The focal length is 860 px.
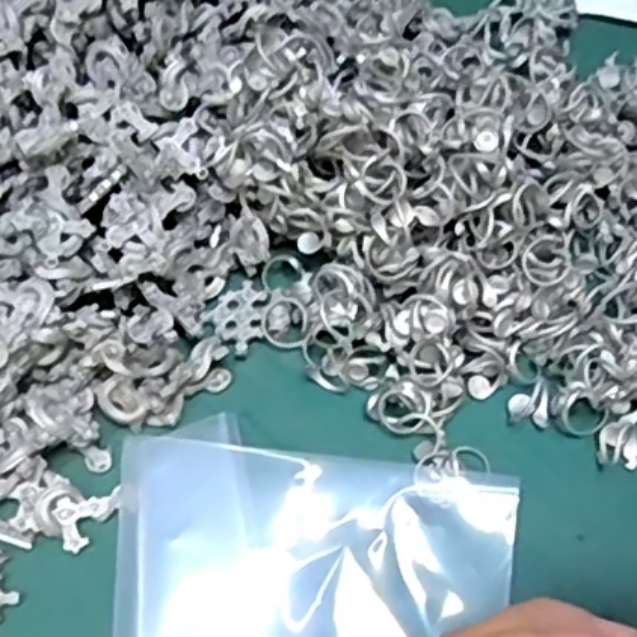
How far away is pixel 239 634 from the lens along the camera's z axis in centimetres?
34.2

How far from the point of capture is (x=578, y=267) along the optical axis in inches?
16.47

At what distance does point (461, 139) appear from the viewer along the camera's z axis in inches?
16.62

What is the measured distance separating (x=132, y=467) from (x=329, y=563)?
0.100 m

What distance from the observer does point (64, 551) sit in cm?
37.6

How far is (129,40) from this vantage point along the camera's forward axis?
46.9 centimetres

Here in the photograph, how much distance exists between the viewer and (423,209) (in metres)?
0.414

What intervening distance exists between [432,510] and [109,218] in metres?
0.204

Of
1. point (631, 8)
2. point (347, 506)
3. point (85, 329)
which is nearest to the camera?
point (347, 506)

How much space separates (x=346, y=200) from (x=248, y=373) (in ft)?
0.309

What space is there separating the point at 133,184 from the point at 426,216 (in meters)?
0.140

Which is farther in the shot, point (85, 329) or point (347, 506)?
point (85, 329)

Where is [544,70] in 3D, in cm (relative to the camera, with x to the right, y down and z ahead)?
(12.0, -12.9, 46.8)

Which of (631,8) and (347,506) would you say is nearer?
(347,506)

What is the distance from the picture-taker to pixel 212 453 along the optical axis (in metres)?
0.379

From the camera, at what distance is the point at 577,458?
1.261 feet

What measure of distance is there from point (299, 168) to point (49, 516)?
0.195 m

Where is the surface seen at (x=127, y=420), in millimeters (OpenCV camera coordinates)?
(-87, 48, 396)

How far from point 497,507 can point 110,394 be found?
0.181m

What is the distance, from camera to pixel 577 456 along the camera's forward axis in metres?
0.385

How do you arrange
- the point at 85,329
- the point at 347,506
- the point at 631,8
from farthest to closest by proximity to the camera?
the point at 631,8
the point at 85,329
the point at 347,506

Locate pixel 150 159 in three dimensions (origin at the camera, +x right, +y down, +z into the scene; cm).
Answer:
(-7.9, -7.4, 42.9)
